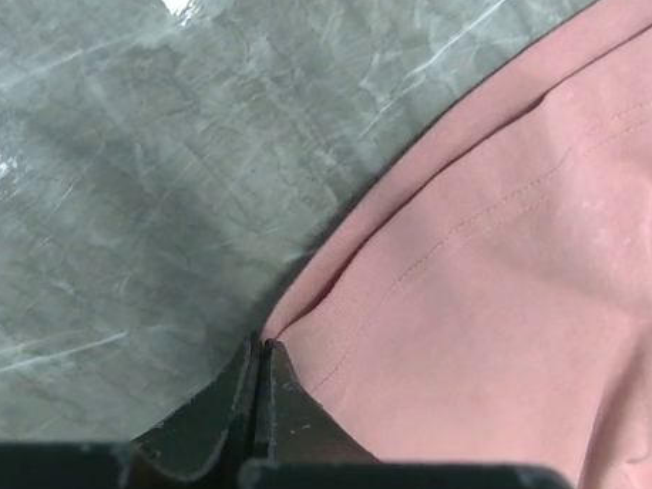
[request] Compute the depth of the spot at pixel column 34, row 219 in camera coordinates. [cm] No need to be exact. Answer in a sentence.
[reply] The picture puts the spot at pixel column 34, row 219 at a depth of 13 centimetres.
[request] How far does the spot at pixel column 644, row 424 lie from the point of view of this shot in cm? No need to be exact. Answer in a sentence.
[reply] The camera is separated from the spot at pixel column 644, row 424 by 23 centimetres.
[request] For the log: distance between the spot at pixel column 644, row 424 and the spot at pixel column 201, row 402 in cm? No need to be exact. Answer in a sentence.
[reply] The estimated distance from the spot at pixel column 201, row 402 to the spot at pixel column 644, row 424 is 20 centimetres.
